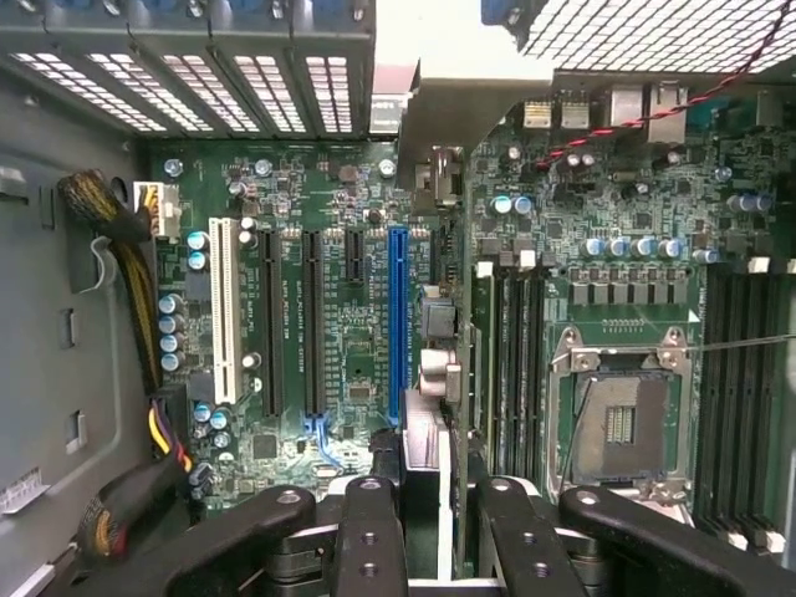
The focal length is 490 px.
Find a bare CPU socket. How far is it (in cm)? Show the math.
Position in the image: (622, 423)
Edges: (550, 409), (691, 414)
Size in pixels = √((691 − 550)² + (414 − 409)²) = 141 px
Actual size ≈ 7.7 cm
Distance from the camera = focal length × actual size ÷ size in pixels = 490 × 7.7 ÷ 141 = 26.8 cm
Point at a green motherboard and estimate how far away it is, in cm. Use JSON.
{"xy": [335, 185], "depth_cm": 23.5}
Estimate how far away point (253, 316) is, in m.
0.238
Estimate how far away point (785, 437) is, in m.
0.259
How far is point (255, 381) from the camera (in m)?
0.240
